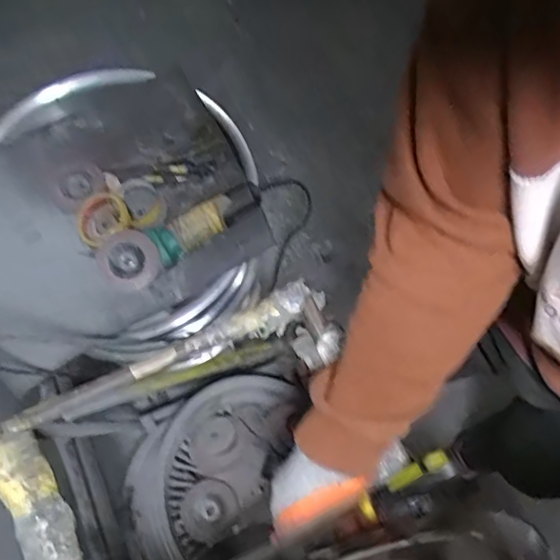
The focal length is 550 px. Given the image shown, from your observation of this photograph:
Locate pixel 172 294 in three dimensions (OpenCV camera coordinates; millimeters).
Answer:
(-169, 23, 871)

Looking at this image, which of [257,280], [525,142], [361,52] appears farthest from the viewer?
[361,52]

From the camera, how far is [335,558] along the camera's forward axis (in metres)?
0.53

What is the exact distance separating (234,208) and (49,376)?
0.37m

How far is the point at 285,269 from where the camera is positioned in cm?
123.5

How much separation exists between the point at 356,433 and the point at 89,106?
0.73m

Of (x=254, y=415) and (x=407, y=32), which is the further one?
(x=407, y=32)

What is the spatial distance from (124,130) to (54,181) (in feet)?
0.50

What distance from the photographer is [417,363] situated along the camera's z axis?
1.325ft

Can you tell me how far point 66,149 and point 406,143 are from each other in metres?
0.72

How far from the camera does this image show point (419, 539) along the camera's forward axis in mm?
476

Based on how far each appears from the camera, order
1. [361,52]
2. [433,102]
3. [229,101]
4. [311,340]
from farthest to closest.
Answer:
[361,52] → [229,101] → [311,340] → [433,102]

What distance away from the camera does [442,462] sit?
0.47 metres

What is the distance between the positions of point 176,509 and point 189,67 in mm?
924

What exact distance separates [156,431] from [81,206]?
0.41 m

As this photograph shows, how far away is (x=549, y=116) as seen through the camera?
0.812ft

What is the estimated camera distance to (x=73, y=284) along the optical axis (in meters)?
0.86

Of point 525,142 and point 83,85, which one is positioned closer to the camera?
point 525,142

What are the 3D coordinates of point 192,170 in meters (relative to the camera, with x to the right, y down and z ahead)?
(-0.141, -0.178, 0.891)

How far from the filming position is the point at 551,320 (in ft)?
1.12

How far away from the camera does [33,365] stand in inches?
31.29

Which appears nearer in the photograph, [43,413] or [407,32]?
[43,413]

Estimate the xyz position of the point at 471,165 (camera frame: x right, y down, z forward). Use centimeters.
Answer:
(10.7, -6.4, 30.7)
